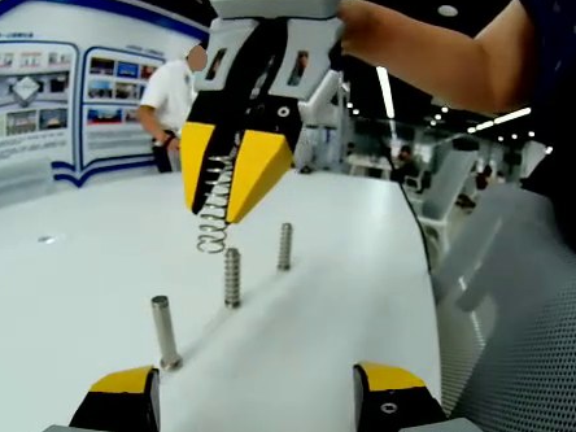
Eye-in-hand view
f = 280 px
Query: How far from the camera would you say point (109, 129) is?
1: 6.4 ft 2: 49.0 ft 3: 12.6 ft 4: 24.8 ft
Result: 1
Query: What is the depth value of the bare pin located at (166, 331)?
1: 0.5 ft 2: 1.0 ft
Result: 1
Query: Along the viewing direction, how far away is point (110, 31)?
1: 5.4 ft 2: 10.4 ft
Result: 1
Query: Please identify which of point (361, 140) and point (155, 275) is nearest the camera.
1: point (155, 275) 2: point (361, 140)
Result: 1
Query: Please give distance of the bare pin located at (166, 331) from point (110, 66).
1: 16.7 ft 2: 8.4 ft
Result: 2
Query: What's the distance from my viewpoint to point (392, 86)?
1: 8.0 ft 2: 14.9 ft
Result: 2
